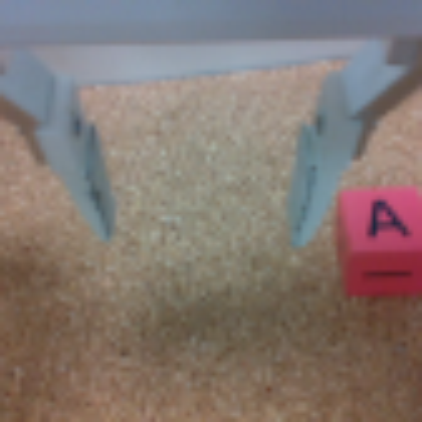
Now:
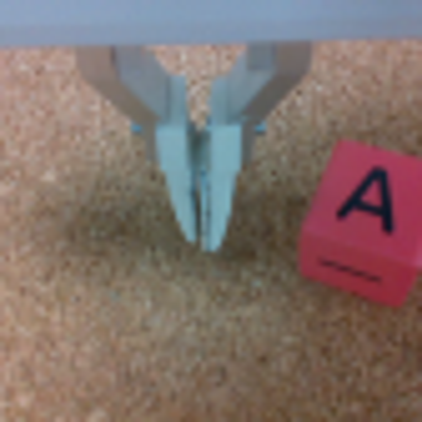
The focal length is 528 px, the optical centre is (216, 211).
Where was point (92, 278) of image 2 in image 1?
[373, 339]
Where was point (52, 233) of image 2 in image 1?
[319, 307]
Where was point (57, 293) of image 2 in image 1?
[348, 355]
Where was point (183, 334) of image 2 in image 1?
out of view
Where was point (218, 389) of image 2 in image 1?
out of view
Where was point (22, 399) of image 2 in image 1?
out of view
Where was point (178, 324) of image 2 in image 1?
out of view
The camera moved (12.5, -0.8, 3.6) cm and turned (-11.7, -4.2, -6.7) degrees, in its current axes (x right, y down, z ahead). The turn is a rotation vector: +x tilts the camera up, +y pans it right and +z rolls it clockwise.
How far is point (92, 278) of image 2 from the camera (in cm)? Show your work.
In image 1: (373, 339)
Lens distortion: small
With the camera's turn undone = (373, 339) rotated by (11.7, 4.2, 6.7) degrees = (401, 250)
Disparity in x = 401 − 92 = 309 px
Pixels from centre = 401 − 216 = 185 px
Depth = (focal length × move right − pixels from centre × move ahead) ÷ disparity = (528 × 12.5 − 185 × 3.6) ÷ 309 = (6600 − 666) ÷ 309 = 5934 ÷ 309 = 19.2 cm
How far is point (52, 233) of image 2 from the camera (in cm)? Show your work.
In image 1: (319, 307)
Lens distortion: small
With the camera's turn undone = (319, 307) rotated by (11.7, 4.2, 6.7) degrees = (352, 213)
Disparity in x = 352 − 52 = 300 px
Pixels from centre = 352 − 216 = 136 px
Depth = (focal length × move right − pixels from centre × move ahead) ÷ disparity = (528 × 12.5 − 136 × 3.6) ÷ 300 = (6600 − 489.6) ÷ 300 = 6110.4 ÷ 300 = 20.4 cm
